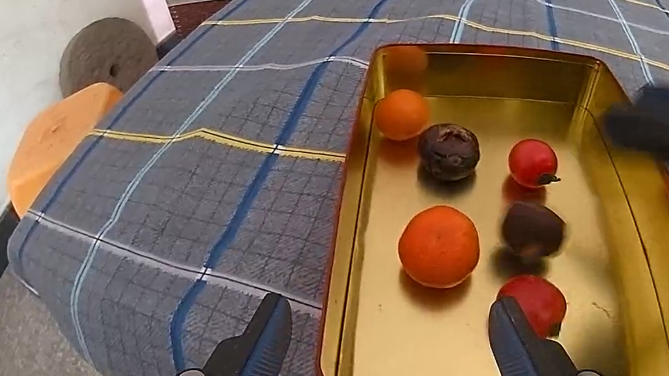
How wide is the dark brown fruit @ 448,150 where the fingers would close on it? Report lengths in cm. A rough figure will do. 4 centimeters
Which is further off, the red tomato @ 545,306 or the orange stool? the orange stool
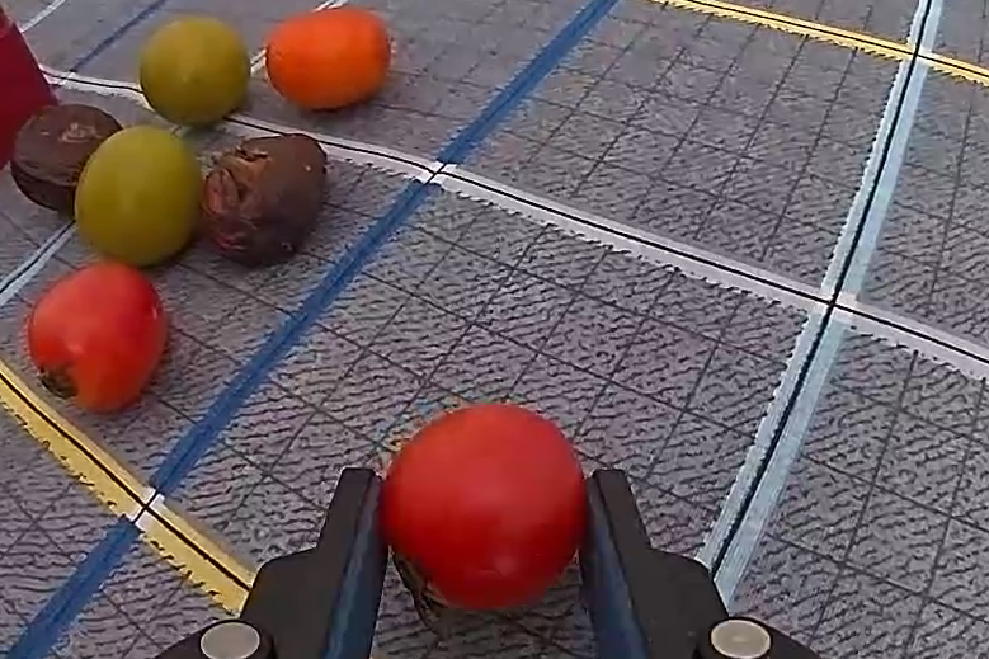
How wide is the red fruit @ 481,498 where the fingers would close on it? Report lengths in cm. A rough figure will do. 3 centimeters
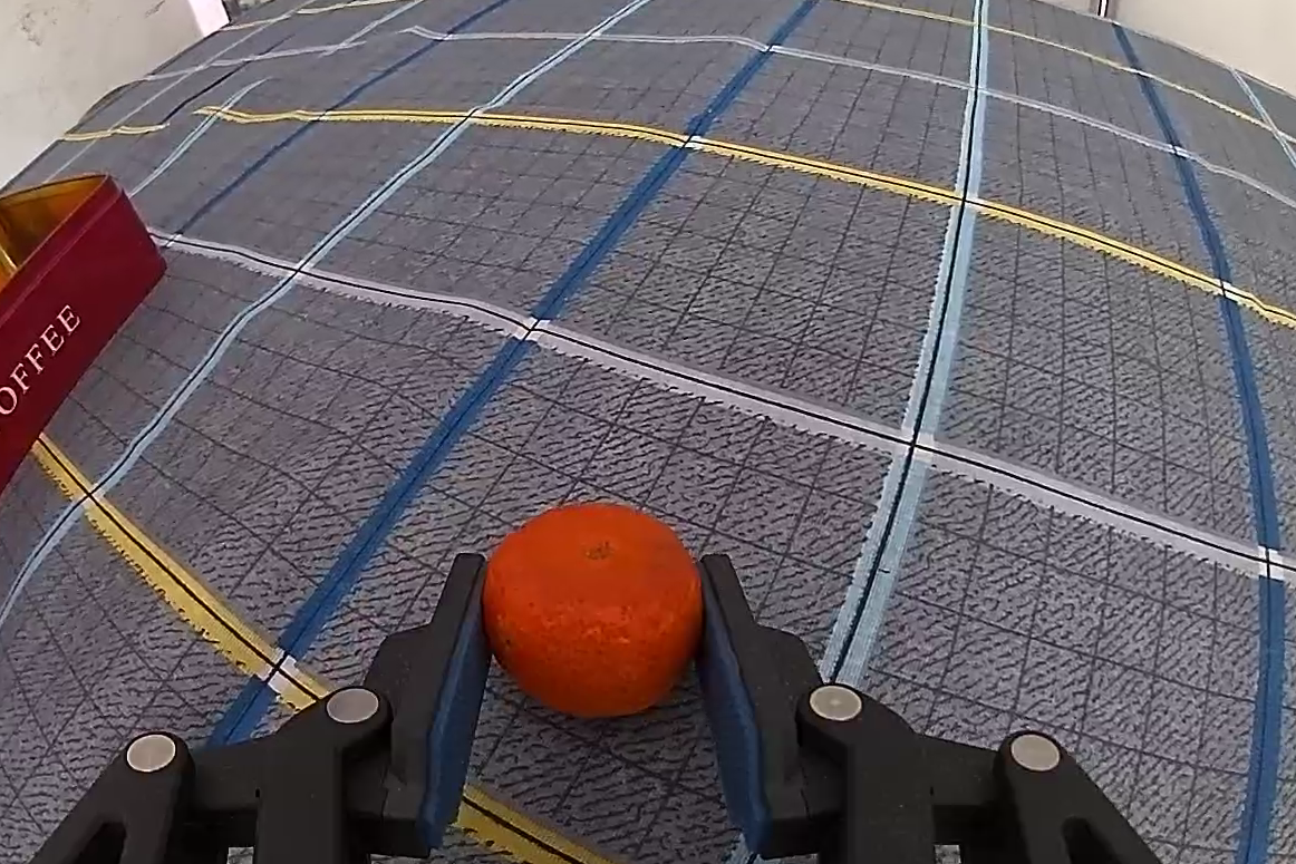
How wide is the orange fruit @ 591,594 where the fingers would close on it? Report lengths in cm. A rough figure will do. 3 centimeters
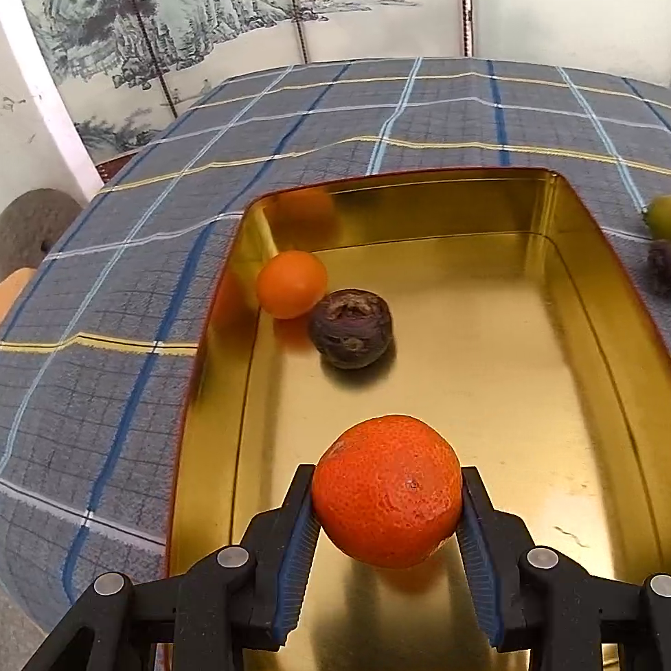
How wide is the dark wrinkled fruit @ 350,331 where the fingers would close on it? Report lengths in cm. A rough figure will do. 4 centimeters
